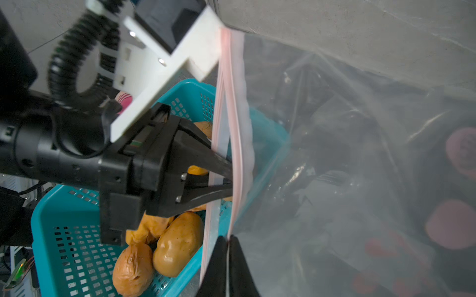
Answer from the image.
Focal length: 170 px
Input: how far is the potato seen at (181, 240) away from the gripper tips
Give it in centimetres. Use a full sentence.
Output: The distance separating the potato seen at (181, 240) from the fingertips is 18.7 centimeters.
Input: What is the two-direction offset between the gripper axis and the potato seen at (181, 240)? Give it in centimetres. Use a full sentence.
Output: Aligning the claw with the potato seen at (181, 240) in gripper coordinates takes 7.4 centimeters left and 13.8 centimeters down.
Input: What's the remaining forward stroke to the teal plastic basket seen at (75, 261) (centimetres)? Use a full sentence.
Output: In the gripper's forward direction, the gap from the tips to the teal plastic basket seen at (75, 261) measures 8.2 centimeters.
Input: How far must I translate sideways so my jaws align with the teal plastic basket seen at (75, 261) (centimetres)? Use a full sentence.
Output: The lateral move that lines the hand up with the teal plastic basket seen at (75, 261) is 22.3 centimeters left.
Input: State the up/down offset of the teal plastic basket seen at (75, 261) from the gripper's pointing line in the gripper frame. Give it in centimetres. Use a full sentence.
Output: To bring the jaws onto the teal plastic basket seen at (75, 261) vertically in the wrist view, the gripper should travel 15.4 centimeters down.
